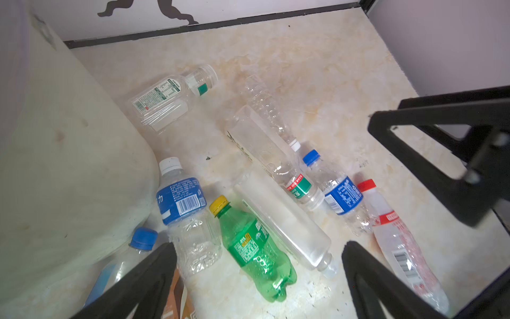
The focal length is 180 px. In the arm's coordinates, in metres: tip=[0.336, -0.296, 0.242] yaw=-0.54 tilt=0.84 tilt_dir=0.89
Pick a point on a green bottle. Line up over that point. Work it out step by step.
Green bottle: pixel (248, 240)
Going straight down, the gripper lands at: (237, 235)
Offset right in the image ≈ 0.016 m
Offset up in the image ≈ -0.005 m
Image right, in the arm's axes = (cos(yaw), sin(yaw)) = (cos(-0.54), sin(-0.54)) = (0.858, -0.514)
Image up, in the arm's axes = (-sin(yaw), cos(yaw)) = (0.514, 0.858)
Move = offset right × image right + offset up × image up = 0.016 × (0.858, -0.514) + (-0.005) × (0.514, 0.858) = (0.011, -0.013) m
Target = tip + move = (0.336, -0.296) + (0.011, -0.013) = (0.347, -0.309) m
Length of the move = √(0.011² + (-0.013)²) = 0.017 m
Lined up to begin with (within 0.02 m)? 0.017 < 0.02, so yes
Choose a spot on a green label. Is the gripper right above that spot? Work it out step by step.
Green label: pixel (169, 94)
Going straight down, the gripper lands at: (237, 235)
Offset right in the image ≈ -0.120 m
Offset up in the image ≈ 0.207 m
Image right, in the arm's axes = (cos(yaw), sin(yaw)) = (cos(-0.54), sin(-0.54)) = (0.858, -0.514)
Image up, in the arm's axes = (-sin(yaw), cos(yaw)) = (0.514, 0.858)
Move = offset right × image right + offset up × image up = -0.120 × (0.858, -0.514) + 0.207 × (0.514, 0.858) = (0.003, 0.239) m
Target = tip + move = (0.336, -0.296) + (0.003, 0.239) = (0.339, -0.057) m
Length of the move = √(0.003² + 0.239²) = 0.239 m
Lined up (within 0.02 m)? 0.239 ≥ 0.02, so no
